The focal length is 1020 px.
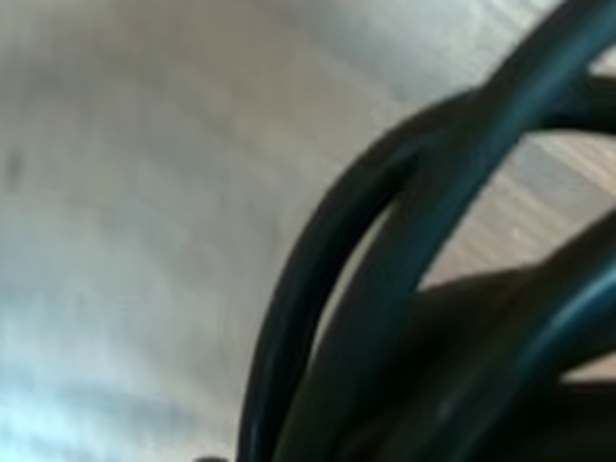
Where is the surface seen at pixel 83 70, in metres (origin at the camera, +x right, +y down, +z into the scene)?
(-0.048, -0.035, 0.219)

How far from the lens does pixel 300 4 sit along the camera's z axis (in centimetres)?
22.0

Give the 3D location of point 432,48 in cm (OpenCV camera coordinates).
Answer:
(2.8, -4.1, 22.6)

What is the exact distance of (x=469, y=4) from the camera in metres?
0.22

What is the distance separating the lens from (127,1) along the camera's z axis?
21.5cm

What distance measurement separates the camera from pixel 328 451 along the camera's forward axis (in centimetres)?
8.2

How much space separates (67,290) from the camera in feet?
0.77

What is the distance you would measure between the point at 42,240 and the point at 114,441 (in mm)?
52

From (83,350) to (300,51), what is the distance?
0.09m

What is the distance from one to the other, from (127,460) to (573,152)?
128 mm

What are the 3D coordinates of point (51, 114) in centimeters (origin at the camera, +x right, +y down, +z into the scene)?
(-5.5, -2.5, 22.1)

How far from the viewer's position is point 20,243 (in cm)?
22.9

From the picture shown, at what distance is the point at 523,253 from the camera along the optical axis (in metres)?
0.24

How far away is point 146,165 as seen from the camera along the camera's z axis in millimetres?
227

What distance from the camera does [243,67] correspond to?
222 mm

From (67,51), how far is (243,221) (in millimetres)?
54
